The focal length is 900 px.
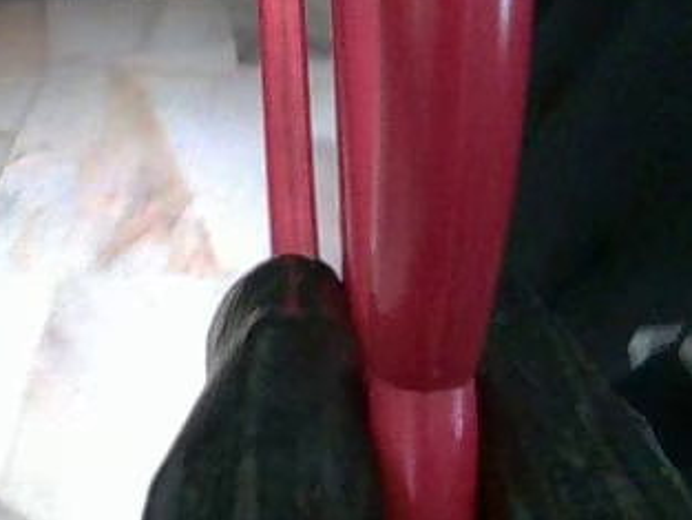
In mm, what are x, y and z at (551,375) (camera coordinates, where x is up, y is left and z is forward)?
(-8, -15, 68)

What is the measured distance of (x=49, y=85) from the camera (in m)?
1.016

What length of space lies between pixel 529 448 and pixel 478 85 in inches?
0.98

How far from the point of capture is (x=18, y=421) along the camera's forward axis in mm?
818

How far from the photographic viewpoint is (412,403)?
64 millimetres

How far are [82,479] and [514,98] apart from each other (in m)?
0.811

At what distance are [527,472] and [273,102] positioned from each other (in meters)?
0.081

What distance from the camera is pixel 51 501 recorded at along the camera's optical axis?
0.786 meters

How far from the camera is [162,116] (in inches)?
39.70

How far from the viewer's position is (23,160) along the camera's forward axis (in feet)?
3.158

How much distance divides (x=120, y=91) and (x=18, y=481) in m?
0.465

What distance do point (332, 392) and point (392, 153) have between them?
0.019m

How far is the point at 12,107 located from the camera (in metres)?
0.997

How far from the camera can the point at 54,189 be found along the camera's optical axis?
94.7cm

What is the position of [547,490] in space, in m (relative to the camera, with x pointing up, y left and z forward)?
(-0.015, -0.013, 0.060)

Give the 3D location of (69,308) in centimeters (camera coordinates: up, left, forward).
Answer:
(-4.9, 28.1, 88.0)

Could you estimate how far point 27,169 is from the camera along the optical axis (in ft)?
3.138
